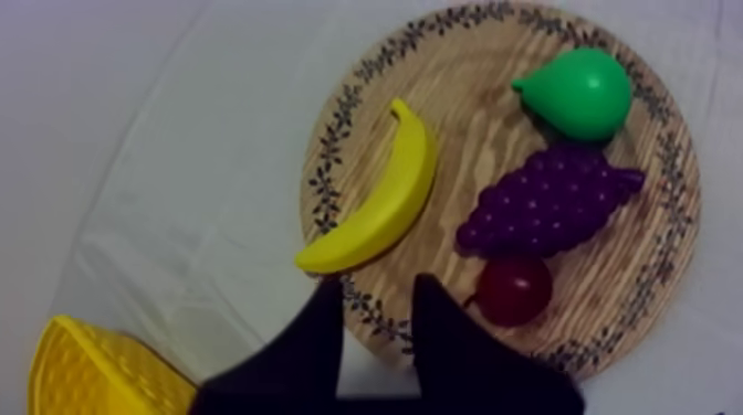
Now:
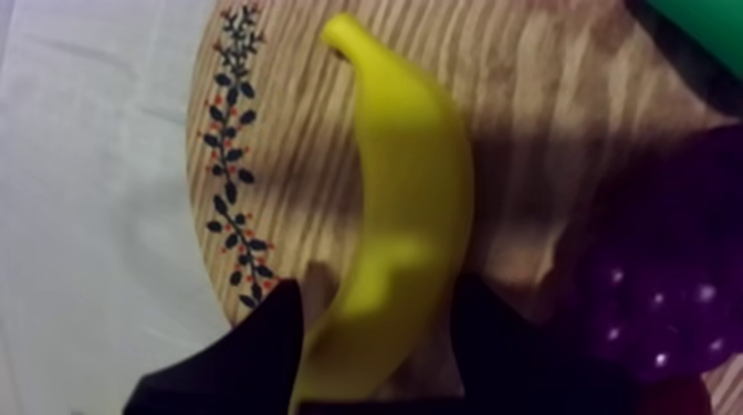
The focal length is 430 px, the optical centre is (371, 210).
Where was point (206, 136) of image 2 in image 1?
[322, 138]
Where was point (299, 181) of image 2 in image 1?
[363, 165]
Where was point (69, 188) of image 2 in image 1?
[209, 157]
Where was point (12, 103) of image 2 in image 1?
[173, 99]
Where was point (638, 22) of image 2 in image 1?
[526, 115]
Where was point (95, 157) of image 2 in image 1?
[239, 142]
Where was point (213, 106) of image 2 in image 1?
[329, 126]
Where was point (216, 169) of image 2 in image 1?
[323, 153]
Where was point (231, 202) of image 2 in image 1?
[327, 170]
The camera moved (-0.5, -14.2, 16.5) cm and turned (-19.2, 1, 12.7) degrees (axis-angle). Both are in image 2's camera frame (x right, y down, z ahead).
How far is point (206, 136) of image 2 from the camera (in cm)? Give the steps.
Same point in image 1: (322, 138)
Lens distortion: too large to triangulate
Depth ≈ 17.3 cm
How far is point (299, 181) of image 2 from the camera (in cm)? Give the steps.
Same point in image 1: (363, 165)
Lens distortion: small
With the camera's turn undone = (363, 165) rotated by (19.2, -1, -12.7) degrees = (327, 13)
Parallax in y = 13 − 181 = -168 px
Pixels from centre = 13 − 210 = -197 px
Depth = (focal length × move down − pixels from centre × move ahead) ÷ parallax = (430 × (-14.2) − (-197) × 16.5) ÷ (-168) = (-6106 − (-3250.5)) ÷ (-168) = -2855.5 ÷ (-168) = 17.0 cm
